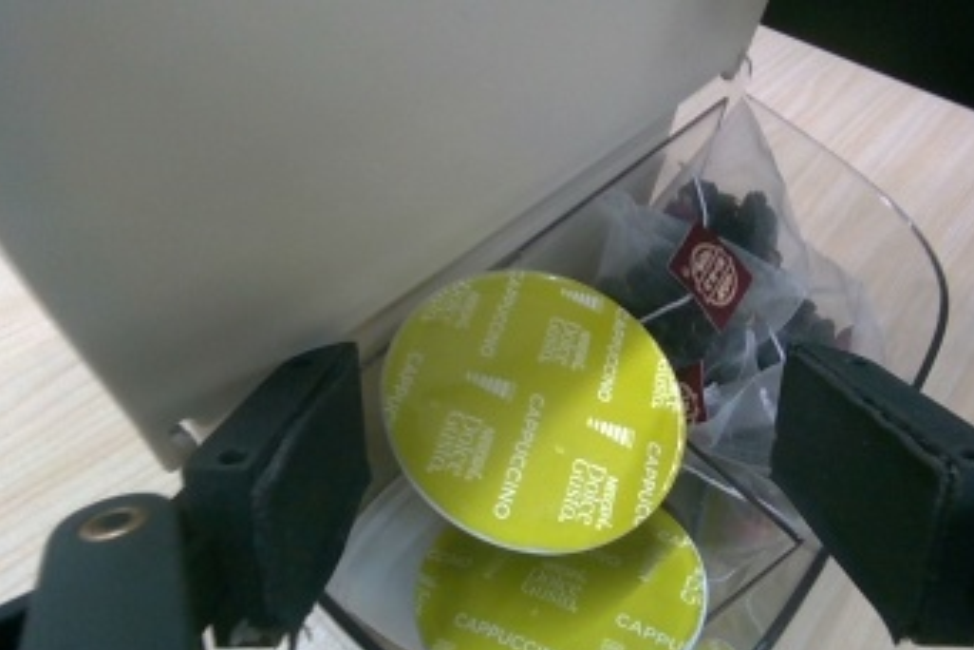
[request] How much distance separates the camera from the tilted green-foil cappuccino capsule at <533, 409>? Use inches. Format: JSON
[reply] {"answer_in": 3}
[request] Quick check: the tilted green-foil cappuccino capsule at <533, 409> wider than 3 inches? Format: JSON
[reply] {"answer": false}
